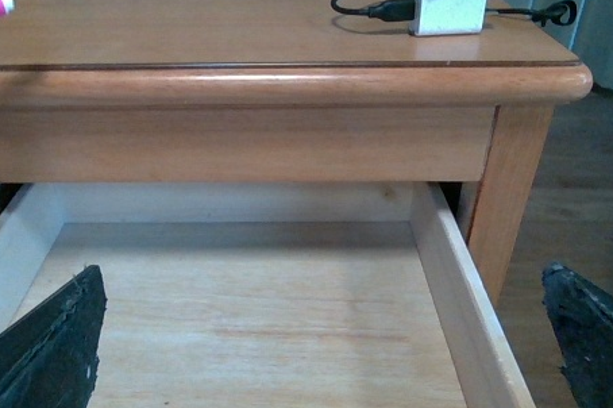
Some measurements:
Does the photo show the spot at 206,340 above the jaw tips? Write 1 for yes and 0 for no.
0.

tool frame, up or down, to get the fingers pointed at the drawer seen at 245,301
Down.

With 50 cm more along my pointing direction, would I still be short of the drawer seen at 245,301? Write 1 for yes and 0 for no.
0

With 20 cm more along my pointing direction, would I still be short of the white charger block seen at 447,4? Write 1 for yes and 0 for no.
1

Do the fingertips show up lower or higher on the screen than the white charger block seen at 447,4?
Lower.

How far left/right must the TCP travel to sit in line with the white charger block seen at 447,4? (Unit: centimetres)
10.8 cm to the right.

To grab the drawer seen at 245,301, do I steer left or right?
Left.

